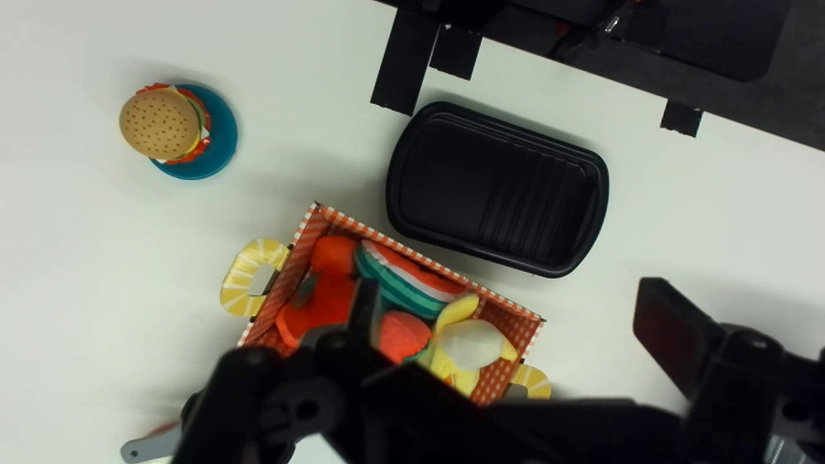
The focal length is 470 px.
How wide is the ribbed black tray from the gripper's point of view?
a) 155 millimeters b) 87 millimeters c) 488 millimeters d) 275 millimeters
Answer: a
Depth reading at the round orange-red plush toy?
a) 995 millimeters b) 491 millimeters
Answer: b
